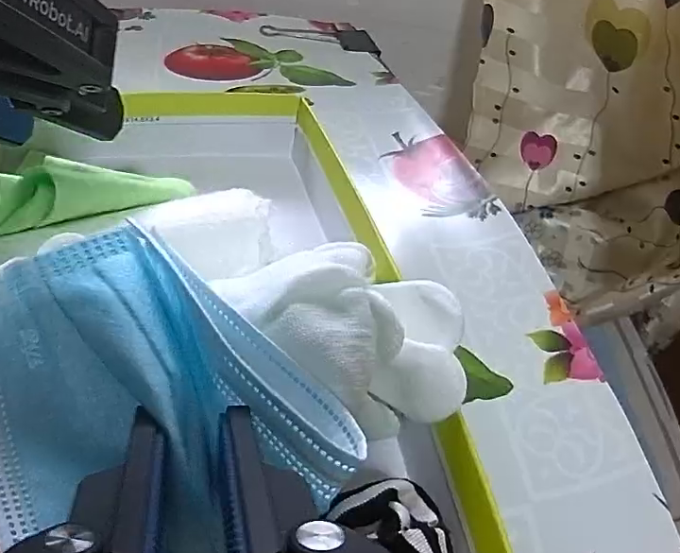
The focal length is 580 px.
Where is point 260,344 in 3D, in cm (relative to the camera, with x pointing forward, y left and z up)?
(12.8, 1.8, -1.5)

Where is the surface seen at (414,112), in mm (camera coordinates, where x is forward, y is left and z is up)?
(355, -50, 101)

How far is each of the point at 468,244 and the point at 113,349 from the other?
0.184m

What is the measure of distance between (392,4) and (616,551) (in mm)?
556

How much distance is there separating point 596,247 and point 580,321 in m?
0.090

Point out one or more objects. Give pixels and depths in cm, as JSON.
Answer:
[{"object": "box", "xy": [342, 202], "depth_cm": 22.7}, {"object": "folded white cloth", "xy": [229, 221], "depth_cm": 19.7}, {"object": "blue face mask", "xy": [115, 344], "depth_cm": 11.4}, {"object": "striped sock", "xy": [389, 514], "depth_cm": 12.6}]

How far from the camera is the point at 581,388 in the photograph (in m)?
0.204

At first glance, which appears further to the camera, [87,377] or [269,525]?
[87,377]

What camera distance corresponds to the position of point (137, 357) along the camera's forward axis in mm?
112

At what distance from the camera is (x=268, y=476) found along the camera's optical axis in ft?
0.321

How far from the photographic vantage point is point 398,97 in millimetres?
373

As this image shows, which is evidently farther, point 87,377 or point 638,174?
point 638,174

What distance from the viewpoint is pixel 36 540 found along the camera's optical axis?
0.069 m

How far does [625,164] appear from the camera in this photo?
0.572 m

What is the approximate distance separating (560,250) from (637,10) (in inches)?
10.27

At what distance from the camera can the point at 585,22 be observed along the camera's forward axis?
19.64 inches

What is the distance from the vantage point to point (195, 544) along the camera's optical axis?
100mm

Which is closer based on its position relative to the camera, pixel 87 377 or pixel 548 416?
pixel 87 377
